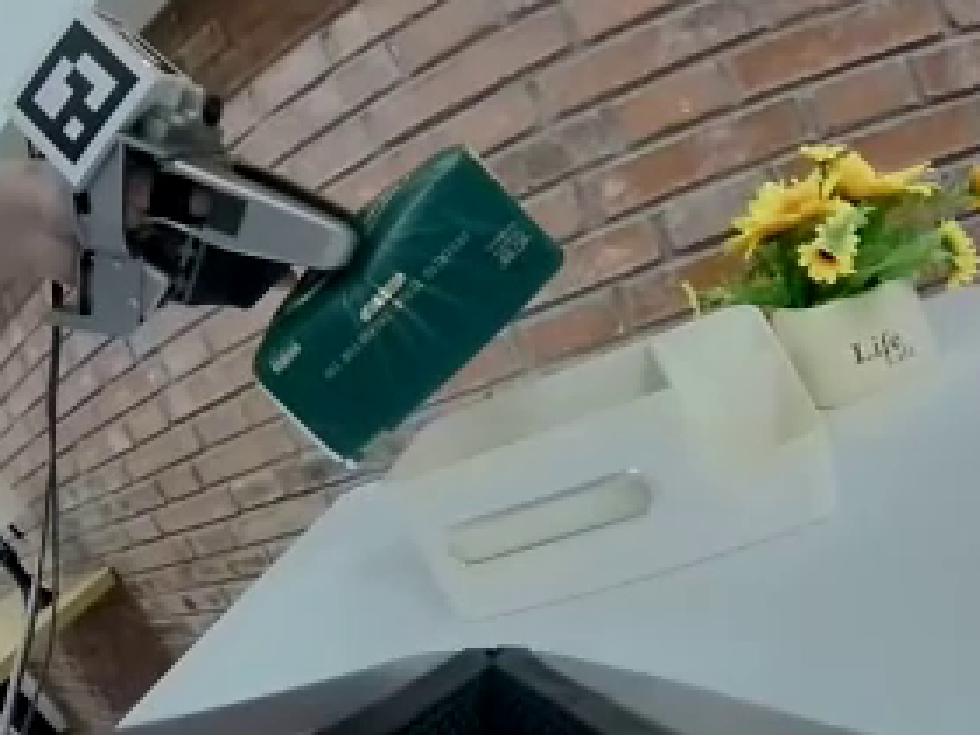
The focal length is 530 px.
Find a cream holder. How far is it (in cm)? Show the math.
Location: (600, 488)
Endpoints: (415, 543), (810, 400)
Size in the image = √((810 − 415)² + (543 − 400)²) = 420 px
Physical size ≈ 24.1 cm
Depth = focal length × physical size ÷ size in the image = 530 × 24.1 ÷ 420 = 30.4 cm
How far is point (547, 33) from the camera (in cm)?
46.8
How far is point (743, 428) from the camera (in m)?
0.27
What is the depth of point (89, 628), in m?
1.17
